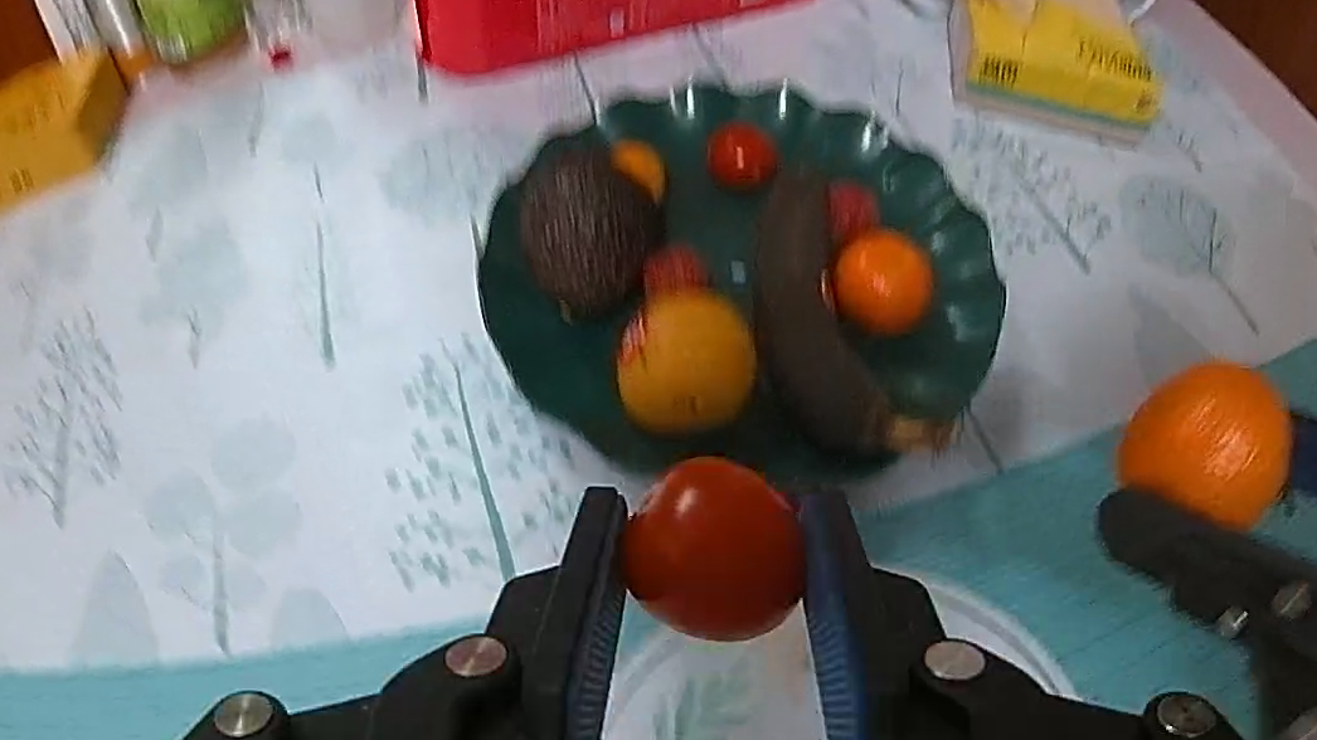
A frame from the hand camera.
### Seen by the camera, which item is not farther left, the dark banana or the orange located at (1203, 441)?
The orange

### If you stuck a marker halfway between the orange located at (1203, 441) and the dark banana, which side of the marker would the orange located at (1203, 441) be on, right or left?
Right

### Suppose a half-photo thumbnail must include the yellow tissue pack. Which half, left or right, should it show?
Right

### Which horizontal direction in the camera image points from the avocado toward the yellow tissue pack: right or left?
Right

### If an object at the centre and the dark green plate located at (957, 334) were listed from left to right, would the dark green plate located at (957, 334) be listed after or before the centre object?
After

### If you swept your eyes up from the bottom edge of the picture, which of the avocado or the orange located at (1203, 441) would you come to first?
The orange

